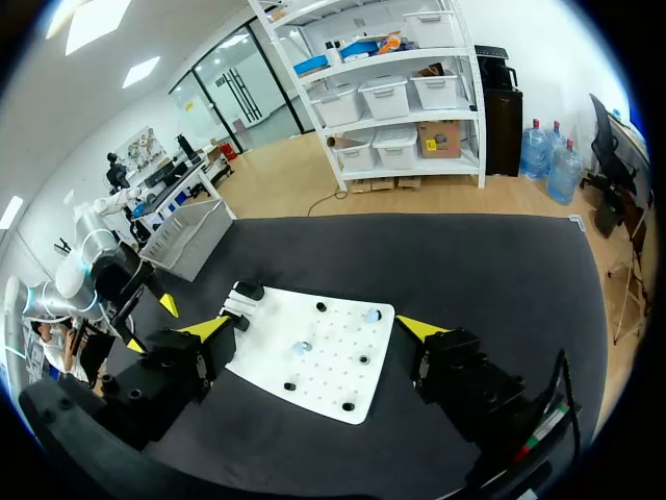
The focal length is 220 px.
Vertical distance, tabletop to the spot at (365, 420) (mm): 0
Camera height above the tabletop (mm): 272
